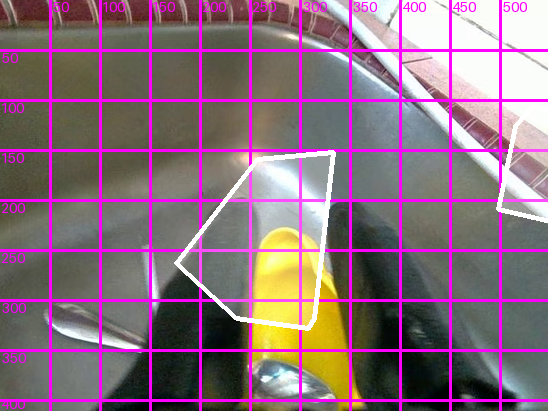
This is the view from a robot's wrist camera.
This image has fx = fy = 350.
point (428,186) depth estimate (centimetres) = 26.0
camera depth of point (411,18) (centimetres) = 31.6
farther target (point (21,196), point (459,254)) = point (459,254)
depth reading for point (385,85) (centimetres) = 26.2
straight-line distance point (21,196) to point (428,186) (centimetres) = 28.8
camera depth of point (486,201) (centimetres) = 23.3
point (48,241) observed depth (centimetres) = 24.4
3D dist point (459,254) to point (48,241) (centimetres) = 30.5
